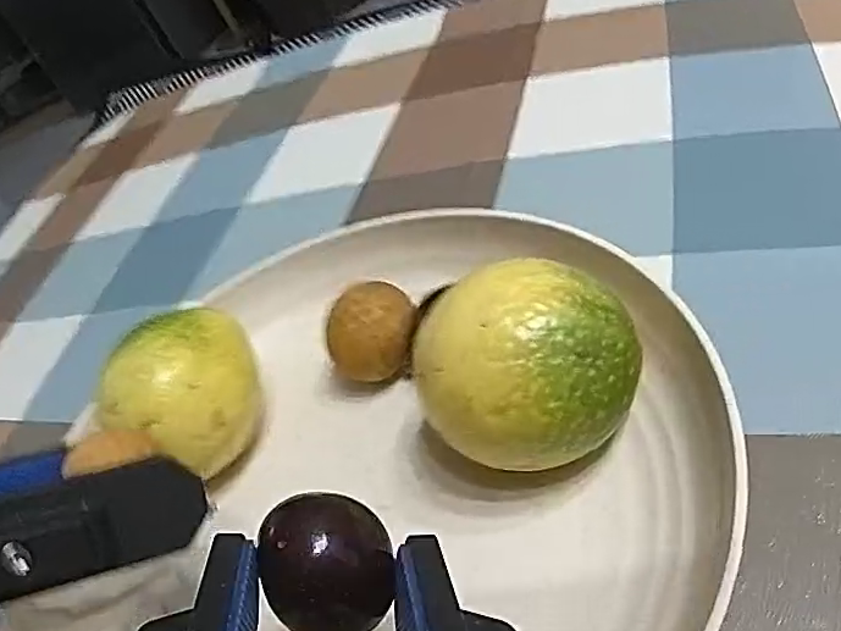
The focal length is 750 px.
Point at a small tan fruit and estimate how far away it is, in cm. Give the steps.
Pixel: (372, 321)
Edge pixels: (357, 383), (379, 281)
Size in the image = √((379 − 357)² + (383 − 281)²) = 104 px
True size ≈ 3.0 cm
Distance from the camera = focal length × true size / size in the image = 750 × 3.0 / 104 = 21.6 cm
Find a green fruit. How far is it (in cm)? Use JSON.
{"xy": [529, 354], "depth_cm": 15.0}
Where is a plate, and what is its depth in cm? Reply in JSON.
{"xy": [609, 558], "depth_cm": 15.4}
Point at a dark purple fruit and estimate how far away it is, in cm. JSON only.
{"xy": [325, 547], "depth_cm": 11.7}
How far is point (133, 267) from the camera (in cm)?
35.9
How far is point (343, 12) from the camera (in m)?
1.793
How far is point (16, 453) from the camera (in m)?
0.300
